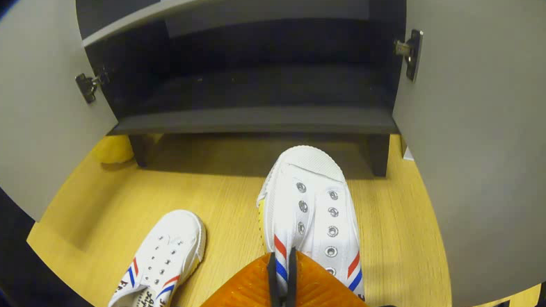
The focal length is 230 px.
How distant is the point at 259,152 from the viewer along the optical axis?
15.97 inches

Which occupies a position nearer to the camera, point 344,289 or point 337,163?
point 344,289

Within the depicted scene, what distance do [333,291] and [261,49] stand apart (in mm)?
549

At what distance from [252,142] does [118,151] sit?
0.973ft

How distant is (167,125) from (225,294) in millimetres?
287

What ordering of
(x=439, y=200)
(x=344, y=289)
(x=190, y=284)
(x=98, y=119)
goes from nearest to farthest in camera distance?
1. (x=344, y=289)
2. (x=439, y=200)
3. (x=190, y=284)
4. (x=98, y=119)

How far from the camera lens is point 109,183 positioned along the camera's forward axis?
0.386m

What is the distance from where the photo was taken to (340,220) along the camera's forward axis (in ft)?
0.504

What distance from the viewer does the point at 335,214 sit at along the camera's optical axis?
0.514 feet

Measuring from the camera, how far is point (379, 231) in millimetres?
250

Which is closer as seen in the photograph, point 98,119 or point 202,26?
point 98,119

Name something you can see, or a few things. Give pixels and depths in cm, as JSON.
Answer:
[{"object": "open grey shoe cabinet", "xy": [254, 115], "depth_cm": 29.2}, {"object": "wooden floor", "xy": [412, 233], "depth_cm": 23.6}]

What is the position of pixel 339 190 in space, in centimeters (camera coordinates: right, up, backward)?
(5.3, -3.3, -16.8)

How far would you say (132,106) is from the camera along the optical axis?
14.88 inches

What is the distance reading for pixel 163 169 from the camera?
400 millimetres

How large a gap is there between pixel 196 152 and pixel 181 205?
141 millimetres

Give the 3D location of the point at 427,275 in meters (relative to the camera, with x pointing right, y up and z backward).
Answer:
(0.187, -0.168, -0.182)

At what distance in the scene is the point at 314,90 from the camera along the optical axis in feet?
1.100
